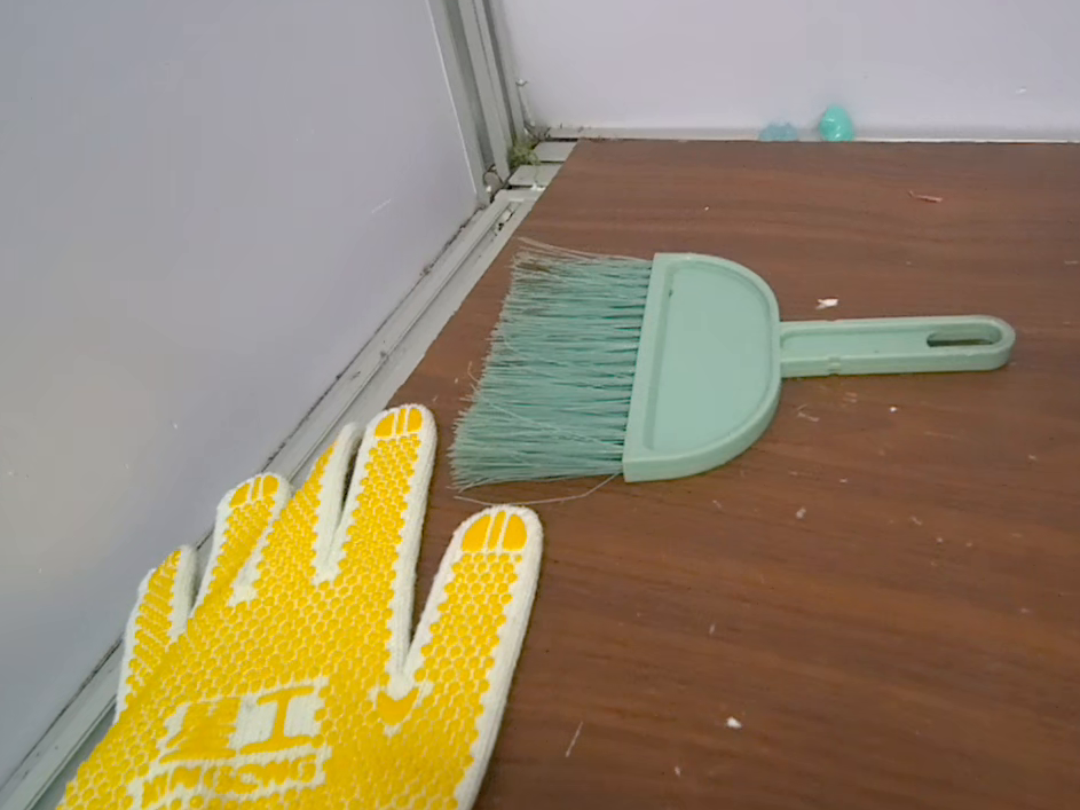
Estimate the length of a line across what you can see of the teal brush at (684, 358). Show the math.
Real size ≈ 19.6 cm
Opposite edges: (485, 365), (1010, 348)
Apparent size = √((1010 - 485)² + (365 - 348)²) = 525 px
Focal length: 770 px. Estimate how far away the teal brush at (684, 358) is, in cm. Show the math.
Distance from the camera = focal length × real size / apparent size = 770 × 19.6 / 525 = 28.7 cm
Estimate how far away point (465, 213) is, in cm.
46.9
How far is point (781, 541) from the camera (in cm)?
23.9
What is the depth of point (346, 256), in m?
0.387
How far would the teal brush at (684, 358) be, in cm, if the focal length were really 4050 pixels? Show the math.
Distance from the camera = focal length × real size / apparent size = 4050 × 19.6 / 525 = 151.2 cm
